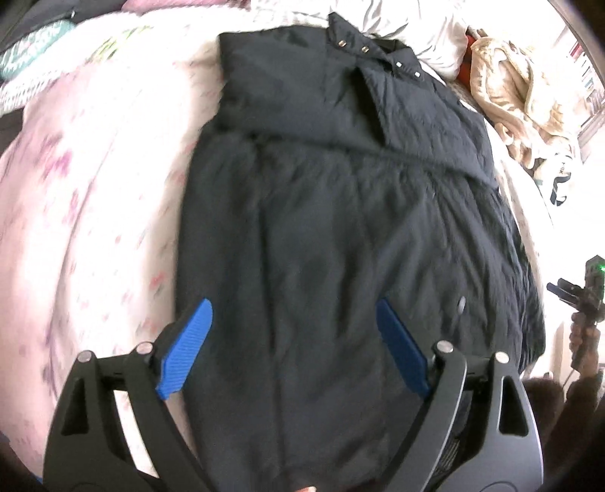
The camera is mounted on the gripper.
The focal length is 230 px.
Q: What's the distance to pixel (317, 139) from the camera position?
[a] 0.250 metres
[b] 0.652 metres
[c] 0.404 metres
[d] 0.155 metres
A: [a] 0.250 metres
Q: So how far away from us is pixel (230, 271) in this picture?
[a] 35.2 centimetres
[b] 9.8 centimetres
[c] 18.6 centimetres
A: [c] 18.6 centimetres
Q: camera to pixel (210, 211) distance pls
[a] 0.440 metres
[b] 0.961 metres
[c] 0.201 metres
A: [c] 0.201 metres
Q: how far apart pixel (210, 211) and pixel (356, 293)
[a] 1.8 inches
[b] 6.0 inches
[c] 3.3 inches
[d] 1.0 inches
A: [b] 6.0 inches
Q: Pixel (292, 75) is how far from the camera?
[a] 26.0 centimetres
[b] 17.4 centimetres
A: [a] 26.0 centimetres
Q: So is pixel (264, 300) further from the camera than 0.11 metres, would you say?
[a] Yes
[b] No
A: [a] Yes
